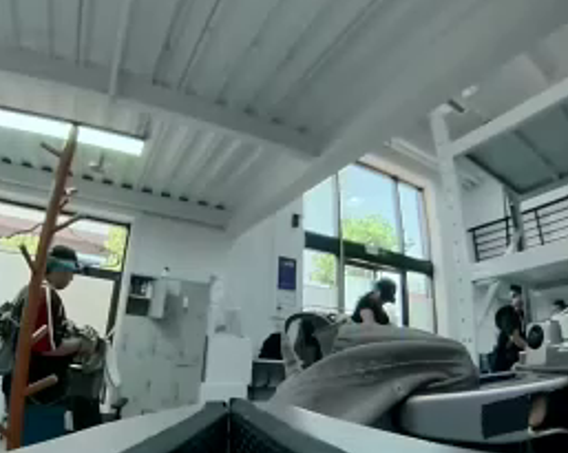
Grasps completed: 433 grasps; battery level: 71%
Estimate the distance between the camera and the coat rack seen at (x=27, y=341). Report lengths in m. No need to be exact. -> 0.6
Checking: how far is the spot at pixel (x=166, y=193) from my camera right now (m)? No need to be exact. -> 3.8
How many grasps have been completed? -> 433 grasps have been completed.
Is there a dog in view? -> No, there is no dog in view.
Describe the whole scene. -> This is a bright indoor workspace with a ribbed white ceiling and large windows showing greenery outside. A wooden pole with pegs stands at the left near a seated person, and other people are further back. Grey fabric is draped over something in the foreground.
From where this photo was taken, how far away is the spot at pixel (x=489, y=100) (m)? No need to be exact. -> 5.3
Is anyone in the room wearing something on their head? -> Yes, on the left.
